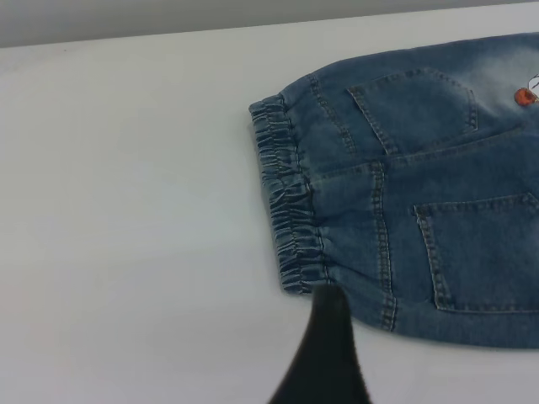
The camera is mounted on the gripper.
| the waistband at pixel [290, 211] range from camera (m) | 0.508 |
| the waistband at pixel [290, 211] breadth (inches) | 1.7 |
